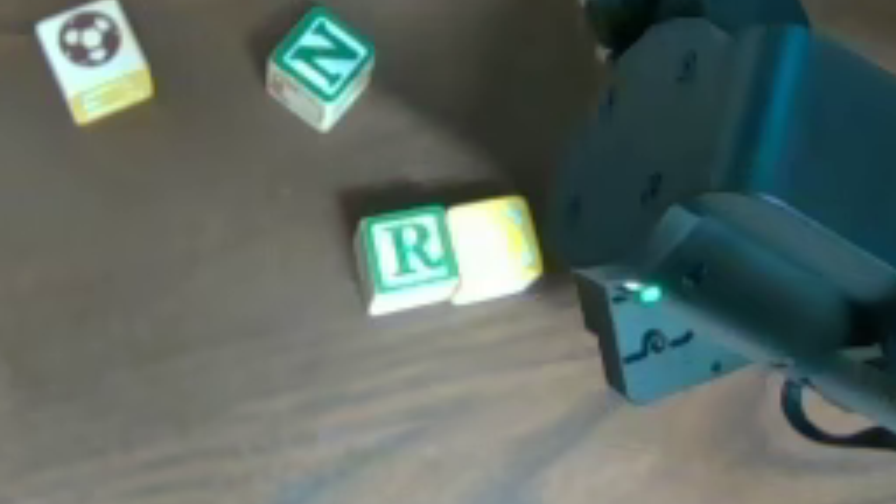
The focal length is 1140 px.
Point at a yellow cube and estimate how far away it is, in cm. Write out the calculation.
Position in the image: (498, 246)
Opposite edges: (490, 197), (498, 295)
Size in pixels = √((498 - 490)² + (295 - 197)²) = 98 px
Physical size ≈ 3.5 cm
Distance = focal length · physical size / size in pixels = 1140 · 3.5 / 98 = 40.7 cm
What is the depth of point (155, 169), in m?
0.42
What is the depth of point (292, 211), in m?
0.42
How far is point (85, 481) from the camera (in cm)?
38.2
